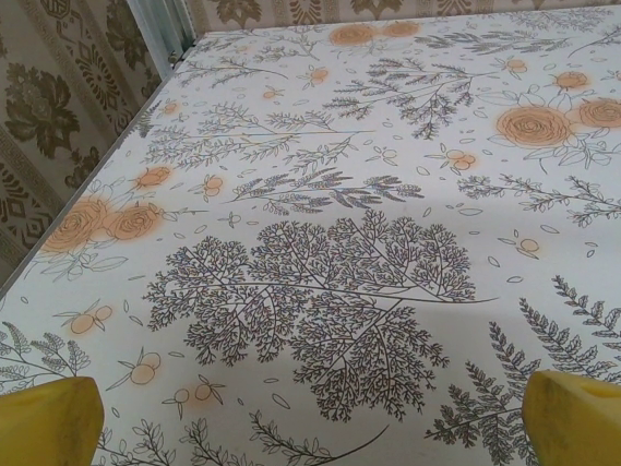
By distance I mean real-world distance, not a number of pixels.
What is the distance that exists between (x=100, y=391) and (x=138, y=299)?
0.047 meters

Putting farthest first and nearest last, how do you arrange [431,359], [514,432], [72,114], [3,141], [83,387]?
[72,114] > [3,141] > [431,359] > [514,432] > [83,387]

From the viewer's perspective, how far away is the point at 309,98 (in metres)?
0.309

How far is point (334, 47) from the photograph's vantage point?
13.95 inches

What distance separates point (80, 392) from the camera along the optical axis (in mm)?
85

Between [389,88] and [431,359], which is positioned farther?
[389,88]

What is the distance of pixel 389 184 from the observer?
23.8 centimetres

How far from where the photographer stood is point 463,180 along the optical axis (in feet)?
0.757

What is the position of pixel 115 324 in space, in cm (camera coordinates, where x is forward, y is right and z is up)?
(20.2, -9.4, -4.4)

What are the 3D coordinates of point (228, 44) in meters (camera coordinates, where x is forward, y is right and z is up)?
(0.392, -0.076, 0.174)

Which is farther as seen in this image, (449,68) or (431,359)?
(449,68)

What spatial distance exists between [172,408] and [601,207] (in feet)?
0.708

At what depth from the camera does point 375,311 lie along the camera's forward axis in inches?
7.33

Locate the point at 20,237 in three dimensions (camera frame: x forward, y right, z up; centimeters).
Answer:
(31.0, -21.6, -0.3)

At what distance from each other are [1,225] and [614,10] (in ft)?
1.571

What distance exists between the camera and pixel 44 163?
0.328 metres

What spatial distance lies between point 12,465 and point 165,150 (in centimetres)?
25.2

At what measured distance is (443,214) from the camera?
21.7cm

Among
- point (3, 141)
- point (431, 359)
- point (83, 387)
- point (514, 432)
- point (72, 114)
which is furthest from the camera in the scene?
point (72, 114)

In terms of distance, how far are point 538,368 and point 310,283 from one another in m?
0.099

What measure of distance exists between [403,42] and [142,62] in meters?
0.265

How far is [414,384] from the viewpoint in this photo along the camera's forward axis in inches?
6.41

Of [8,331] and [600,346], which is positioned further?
[8,331]
